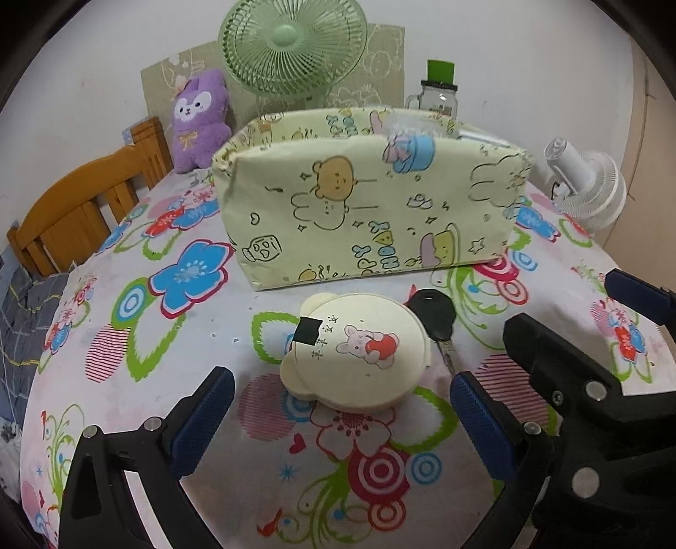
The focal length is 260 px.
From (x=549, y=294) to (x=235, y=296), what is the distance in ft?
0.812

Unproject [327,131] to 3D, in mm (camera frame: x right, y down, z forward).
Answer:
(-13, -163, 222)

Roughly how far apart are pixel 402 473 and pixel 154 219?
0.392 metres

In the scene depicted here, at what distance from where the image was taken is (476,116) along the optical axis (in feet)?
1.576

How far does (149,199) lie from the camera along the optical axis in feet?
1.138

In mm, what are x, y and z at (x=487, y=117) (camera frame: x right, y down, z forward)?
(384, -467, 480)

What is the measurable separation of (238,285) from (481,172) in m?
0.181

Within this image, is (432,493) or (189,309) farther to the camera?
(189,309)

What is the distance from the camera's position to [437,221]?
148mm

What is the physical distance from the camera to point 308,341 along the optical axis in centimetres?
13.9

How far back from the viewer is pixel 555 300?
0.160 metres

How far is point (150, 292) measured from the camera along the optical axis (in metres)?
0.186

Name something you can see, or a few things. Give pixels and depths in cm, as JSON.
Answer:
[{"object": "black key", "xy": [435, 321], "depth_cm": 15.1}, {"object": "round cream box", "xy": [359, 351], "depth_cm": 13.4}]

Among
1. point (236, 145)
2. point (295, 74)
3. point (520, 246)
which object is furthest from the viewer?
point (295, 74)

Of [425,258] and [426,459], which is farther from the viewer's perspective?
[425,258]

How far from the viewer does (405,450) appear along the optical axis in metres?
0.105

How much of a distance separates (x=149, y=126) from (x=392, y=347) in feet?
2.092

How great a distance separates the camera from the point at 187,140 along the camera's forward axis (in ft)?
1.204
